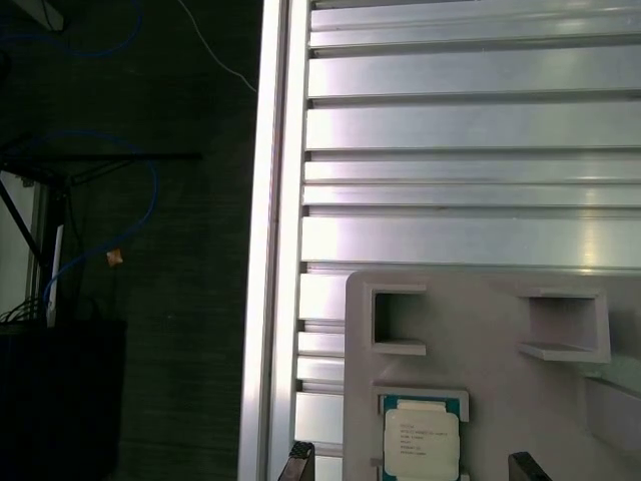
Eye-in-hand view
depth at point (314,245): 273 millimetres.
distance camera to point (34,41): 1234 millimetres.
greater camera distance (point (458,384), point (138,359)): Point (138,359).
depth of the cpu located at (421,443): 238 millimetres.
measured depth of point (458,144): 269 millimetres.
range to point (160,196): 1160 millimetres.
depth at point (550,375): 247 millimetres.
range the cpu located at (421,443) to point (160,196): 1095 millimetres.
